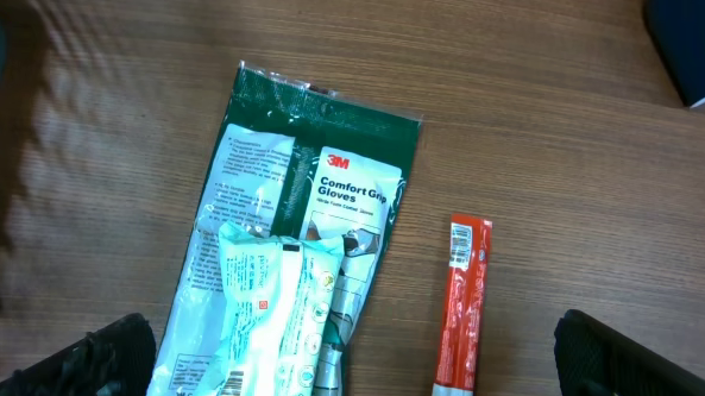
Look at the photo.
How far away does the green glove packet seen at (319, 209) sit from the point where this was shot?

0.269 metres

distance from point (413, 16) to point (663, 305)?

0.309 metres

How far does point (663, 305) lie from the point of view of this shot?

0.305 metres

